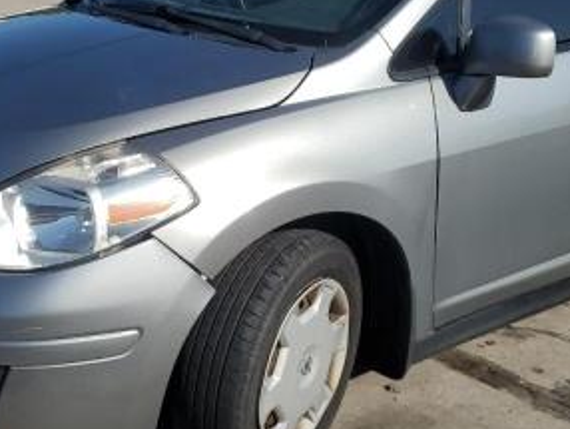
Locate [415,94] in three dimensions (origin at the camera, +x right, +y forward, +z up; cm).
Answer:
(38, 309, 34)

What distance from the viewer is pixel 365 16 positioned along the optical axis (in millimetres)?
3161

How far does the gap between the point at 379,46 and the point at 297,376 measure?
95 cm

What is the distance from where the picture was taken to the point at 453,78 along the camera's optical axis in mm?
3172

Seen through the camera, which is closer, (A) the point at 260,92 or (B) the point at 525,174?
(A) the point at 260,92

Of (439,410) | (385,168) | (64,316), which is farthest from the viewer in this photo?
(439,410)

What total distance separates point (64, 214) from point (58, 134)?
224 millimetres

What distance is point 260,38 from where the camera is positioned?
3175mm

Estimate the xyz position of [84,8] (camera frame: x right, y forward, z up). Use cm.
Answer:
(-70, 377, 72)

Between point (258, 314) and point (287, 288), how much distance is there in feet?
0.37

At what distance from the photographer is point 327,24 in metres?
3.21

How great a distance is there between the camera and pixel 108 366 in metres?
2.54

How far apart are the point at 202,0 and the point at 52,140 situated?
1103 mm

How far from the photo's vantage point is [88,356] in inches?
99.0

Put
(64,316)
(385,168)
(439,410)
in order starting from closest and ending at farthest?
1. (64,316)
2. (385,168)
3. (439,410)

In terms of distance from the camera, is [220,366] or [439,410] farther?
[439,410]

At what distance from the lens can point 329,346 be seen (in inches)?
120

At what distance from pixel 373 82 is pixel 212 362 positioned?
92 cm

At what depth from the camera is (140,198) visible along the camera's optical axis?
257cm

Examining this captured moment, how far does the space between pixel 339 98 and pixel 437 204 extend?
18.1 inches

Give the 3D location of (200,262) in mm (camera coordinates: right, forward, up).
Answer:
(-203, 2598, -114)

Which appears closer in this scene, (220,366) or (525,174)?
(220,366)

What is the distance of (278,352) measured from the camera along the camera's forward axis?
9.35 ft
